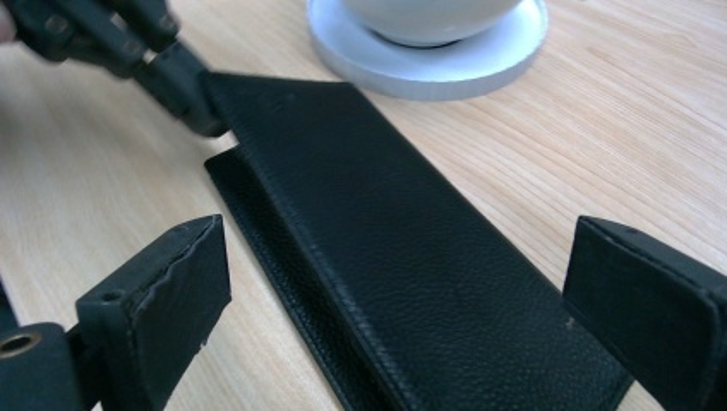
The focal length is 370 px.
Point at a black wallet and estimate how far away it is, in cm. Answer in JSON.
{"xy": [438, 329], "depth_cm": 13.6}
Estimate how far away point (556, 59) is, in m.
0.25
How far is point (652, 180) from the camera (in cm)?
19.9
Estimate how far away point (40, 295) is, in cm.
16.6
